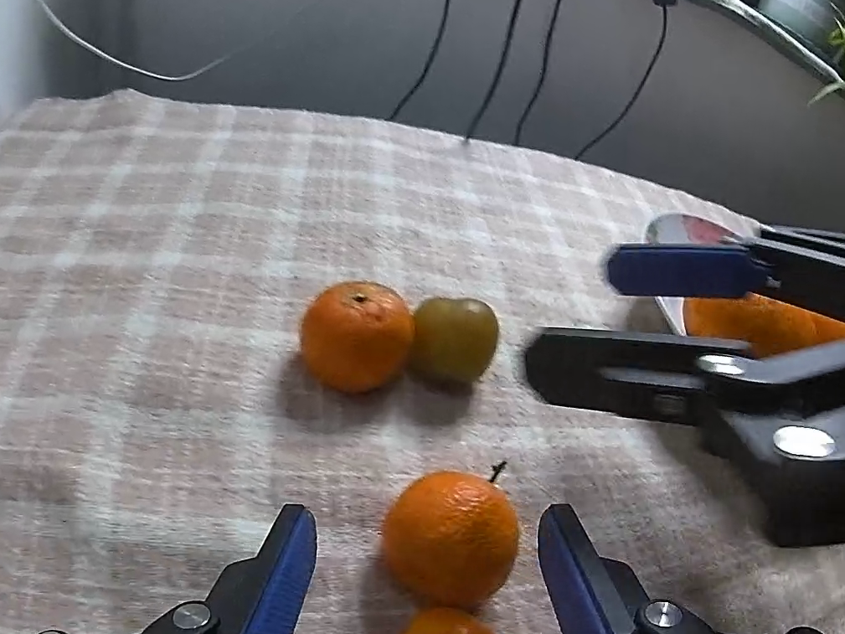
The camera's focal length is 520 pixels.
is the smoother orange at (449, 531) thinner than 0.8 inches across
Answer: No.
